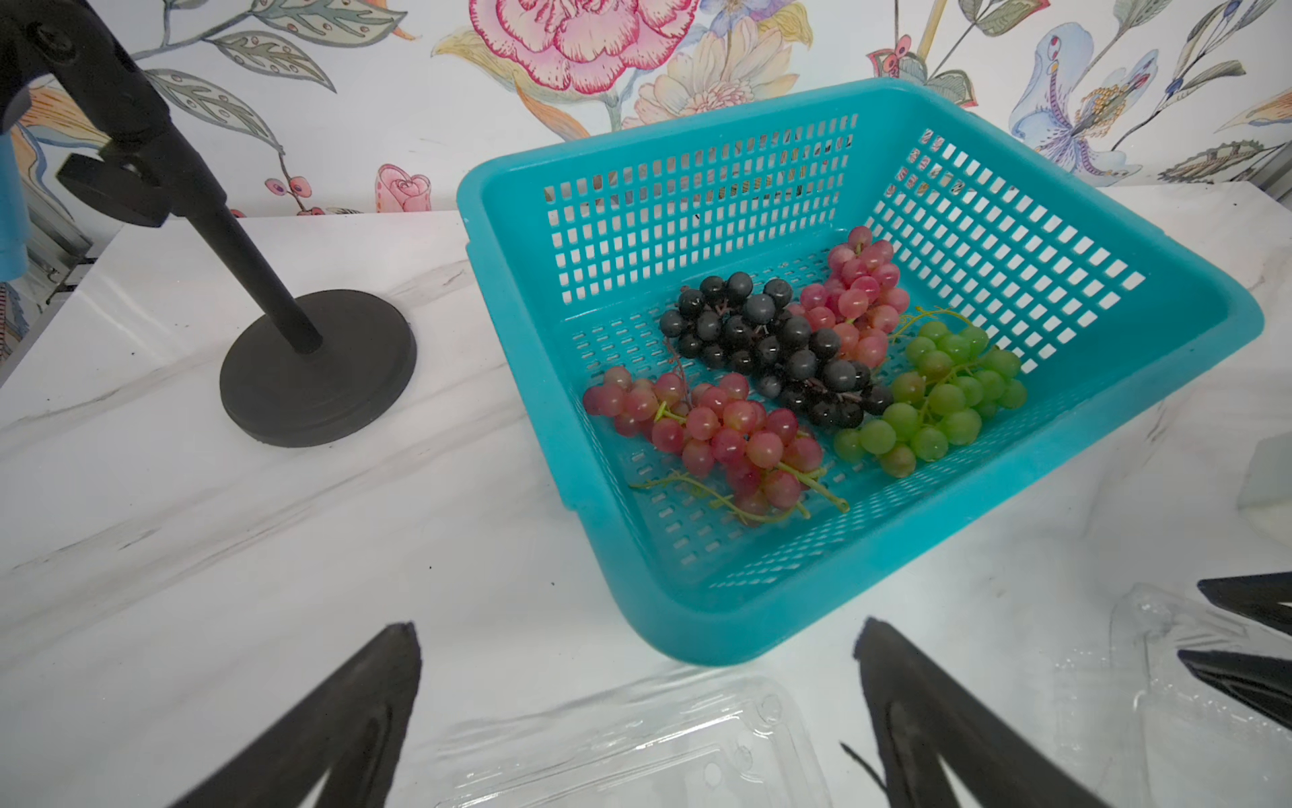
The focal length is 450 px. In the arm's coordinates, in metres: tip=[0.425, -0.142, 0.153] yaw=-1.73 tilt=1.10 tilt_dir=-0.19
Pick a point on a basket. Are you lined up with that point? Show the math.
Basket: pixel (706, 629)
Where the gripper would land if lowered straight down: (622, 702)
Error right in the image: about 0.022 m
Error up in the image: about 0.011 m
Image right, in the arm's axes = (cos(yaw), sin(yaw)) = (cos(-1.73), sin(-1.73)) = (-0.159, -0.987)
Image up, in the arm's axes = (-sin(yaw), cos(yaw)) = (0.987, -0.159)
Move = error right * image right + error up * image up = 0.022 * (-0.159, -0.987) + 0.011 * (0.987, -0.159) = (0.007, -0.023) m
Target = tip + move = (0.425, -0.142) + (0.007, -0.023) = (0.432, -0.165) m
Distance to move = sqrt(0.007^2 + (-0.023)^2) = 0.024 m
Lined up (within 0.02 m)? 0.024 >= 0.02, so no
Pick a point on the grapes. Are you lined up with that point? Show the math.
Grapes: pixel (770, 363)
Where the gripper would land if lowered straight down: (622, 702)
Error right in the image: about 0.086 m
Error up in the image: about 0.161 m
Image right, in the arm's axes = (cos(yaw), sin(yaw)) = (cos(-1.73), sin(-1.73)) = (-0.159, -0.987)
Image up, in the arm's axes = (-sin(yaw), cos(yaw)) = (0.987, -0.159)
Move = error right * image right + error up * image up = 0.086 * (-0.159, -0.987) + 0.161 * (0.987, -0.159) = (0.145, -0.110) m
Target = tip + move = (0.425, -0.142) + (0.145, -0.110) = (0.570, -0.252) m
Distance to move = sqrt(0.145^2 + (-0.110)^2) = 0.182 m
Lined up (within 0.02 m)? 0.182 >= 0.02, so no
